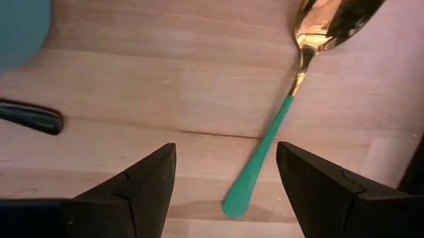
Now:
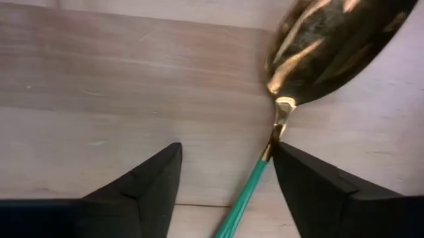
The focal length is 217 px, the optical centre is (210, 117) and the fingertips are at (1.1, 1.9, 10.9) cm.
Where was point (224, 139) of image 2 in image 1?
[260, 80]
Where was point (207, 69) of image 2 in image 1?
[251, 24]
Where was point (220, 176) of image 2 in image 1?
[255, 112]
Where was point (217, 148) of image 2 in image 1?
[254, 88]
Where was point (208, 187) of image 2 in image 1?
[244, 121]
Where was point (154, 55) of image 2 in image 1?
[214, 14]
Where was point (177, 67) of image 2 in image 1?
[230, 23]
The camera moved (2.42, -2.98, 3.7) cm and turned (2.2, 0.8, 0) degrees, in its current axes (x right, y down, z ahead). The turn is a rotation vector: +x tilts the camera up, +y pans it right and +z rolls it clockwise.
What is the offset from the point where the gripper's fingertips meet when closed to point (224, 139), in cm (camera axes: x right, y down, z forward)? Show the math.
Same point in image 1: (260, 80)
Lens distortion: small
Without the rotation = (260, 80) rotated by (-2.2, -0.8, 0) degrees = (257, 89)
Shift in y = 89 − 139 = -50 px
Pixels from centre = 89 − 117 = -28 px
Depth = (focal length × move down − pixels from centre × move ahead) ÷ shift = (217 × (-2.98) − (-28) × 3.7) ÷ (-50) = (-646.66 − (-103.6)) ÷ (-50) = -543.06 ÷ (-50) = 10.9 cm
Right of the camera = (x − centre x) × depth ÷ focal length = (224 − 210) × 10.9 ÷ 217 = 0.7 cm
Down from the camera = (y − centre y) × depth ÷ focal length = (139 − 117) × 10.9 ÷ 217 = 1.1 cm
From the fingertips = (right, down, depth) − fingertips = (0.7, 1.1, 10.9) − (1.1, 1.9, 10.9) = (-0.4, -0.8, 0.0) cm
Between the fingers? yes
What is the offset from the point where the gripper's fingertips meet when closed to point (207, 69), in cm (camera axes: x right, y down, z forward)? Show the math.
Same point in image 1: (251, 24)
Lens distortion: small
Without the rotation = (251, 24) rotated by (-2.2, -0.8, 0) degrees = (247, 34)
Shift in x = 247 − 207 = 40 px
Pixels from centre = 247 − 210 = 37 px
Depth = (focal length × move right − pixels from centre × move ahead) ÷ shift = (217 × 2.42 − 37 × 3.7) ÷ 40 = (525.14 − 136.9) ÷ 40 = 388.24 ÷ 40 = 9.7 cm
Right of the camera = (x − centre x) × depth ÷ focal length = (207 − 210) × 9.7 ÷ 217 = -0.1 cm
Down from the camera = (y − centre y) × depth ÷ focal length = (69 − 117) × 9.7 ÷ 217 = -2.1 cm
From the fingertips = (right, down, depth) − fingertips = (-0.1, -2.1, 9.7) − (1.1, 1.9, 10.9) = (-1.2, -4.0, -1.2) cm
Between the fingers? no
